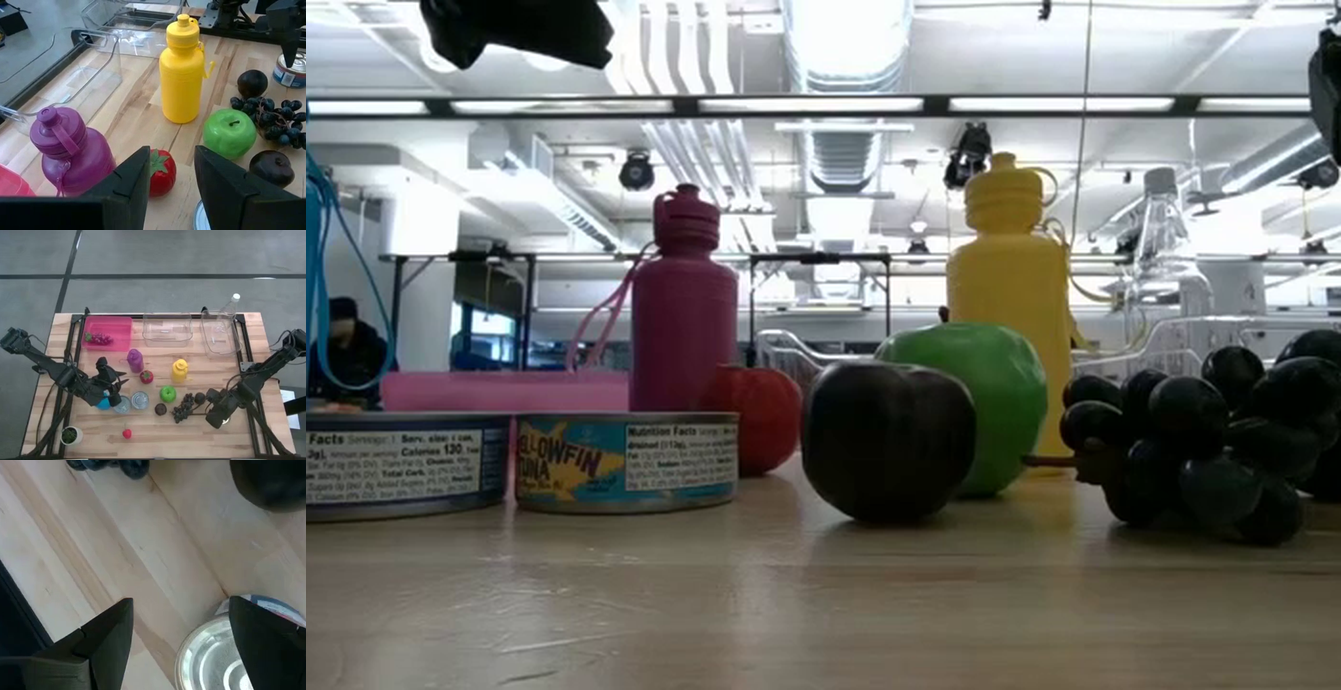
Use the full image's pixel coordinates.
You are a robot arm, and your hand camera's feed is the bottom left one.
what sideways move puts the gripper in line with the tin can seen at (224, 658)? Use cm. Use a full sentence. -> Centering the tool tip on the tin can seen at (224, 658) calls for a sideways translation of 2.3 cm right.
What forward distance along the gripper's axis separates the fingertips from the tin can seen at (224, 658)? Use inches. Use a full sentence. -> Counting only the direction the gripper points, the tin can seen at (224, 658) is ahead of the jaw tips by 0.4 in.
